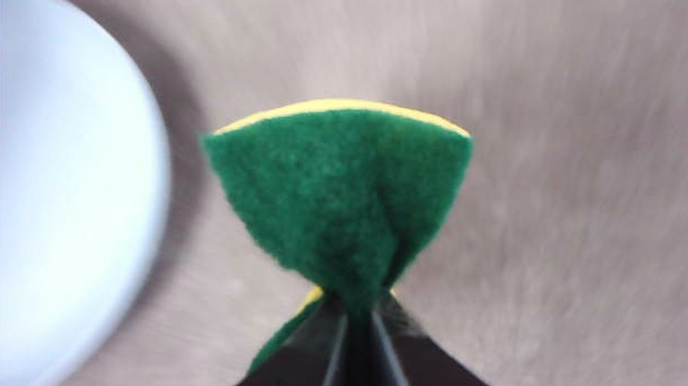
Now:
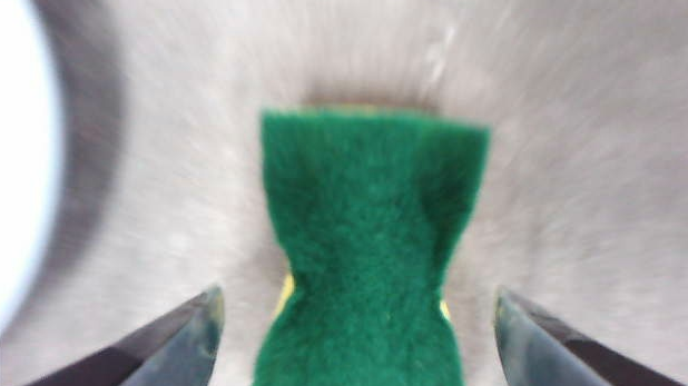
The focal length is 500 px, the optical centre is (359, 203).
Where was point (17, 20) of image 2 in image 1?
[134, 110]
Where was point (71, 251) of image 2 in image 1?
[150, 288]
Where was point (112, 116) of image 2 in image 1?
[194, 183]
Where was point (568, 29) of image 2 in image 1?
[546, 132]
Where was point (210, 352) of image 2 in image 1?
on the gripper
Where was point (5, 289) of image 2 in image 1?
[99, 313]
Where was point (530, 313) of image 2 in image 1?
on the gripper
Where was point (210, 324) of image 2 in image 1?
on the gripper
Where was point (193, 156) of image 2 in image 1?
hidden
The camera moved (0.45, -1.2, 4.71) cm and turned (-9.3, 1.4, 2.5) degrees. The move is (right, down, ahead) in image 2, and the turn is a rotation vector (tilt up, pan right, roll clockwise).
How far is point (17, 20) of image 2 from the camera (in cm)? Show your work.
Same point in image 1: (134, 110)
Lens distortion: small
Corrected for the turn = (134, 110) rotated by (9.3, -1.4, -2.5) degrees = (103, 32)
Shift in x = 103 − 17 = 86 px
Pixels from centre = 103 − 359 = -256 px
Depth = (focal length × move right − pixels from centre × move ahead) ÷ shift = (500 × 0.45 − (-256) × 4.71) ÷ 86 = (225 − (-1205.76)) ÷ 86 = 1430.76 ÷ 86 = 16.6 cm
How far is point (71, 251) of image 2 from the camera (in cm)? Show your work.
Same point in image 1: (150, 288)
Lens distortion: small
Corrected for the turn = (150, 288) rotated by (9.3, -1.4, -2.5) degrees = (141, 216)
Shift in x = 141 − 71 = 70 px
Pixels from centre = 141 − 359 = -218 px
Depth = (focal length × move right − pixels from centre × move ahead) ÷ shift = (500 × 0.45 − (-218) × 4.71) ÷ 70 = (225 − (-1026.78)) ÷ 70 = 1251.78 ÷ 70 = 17.9 cm
